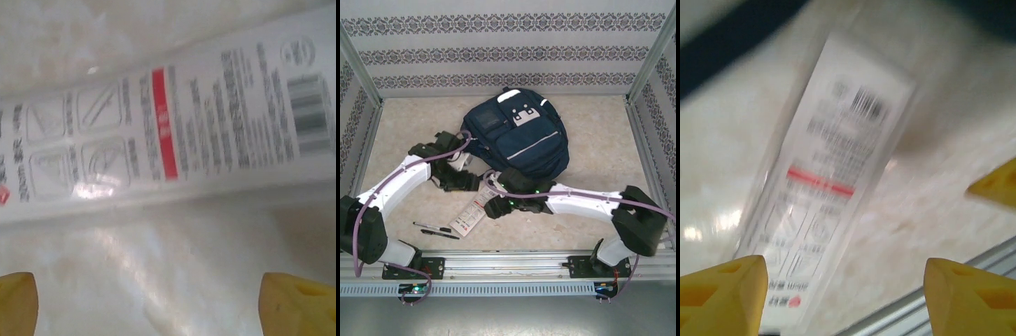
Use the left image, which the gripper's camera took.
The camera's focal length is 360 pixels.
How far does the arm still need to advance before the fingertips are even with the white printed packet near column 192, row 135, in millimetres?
85 mm
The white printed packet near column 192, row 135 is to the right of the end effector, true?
Yes
